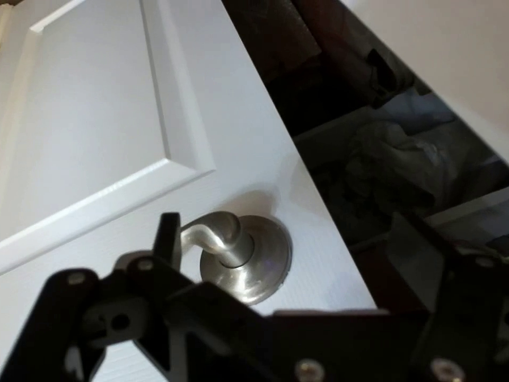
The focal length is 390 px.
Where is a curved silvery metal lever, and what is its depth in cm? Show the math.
Location: (245, 263)
Edge pixels: (189, 223), (285, 276)
Size in the image = √((285 − 189)² + (276 − 223)²) = 110 px
Real size ≈ 7.1 cm
Distance from the camera = focal length × real size ÷ size in the image = 390 × 7.1 ÷ 110 = 25.2 cm
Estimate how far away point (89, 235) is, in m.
0.37
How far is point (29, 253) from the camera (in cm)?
39.1
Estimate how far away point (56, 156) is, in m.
0.47
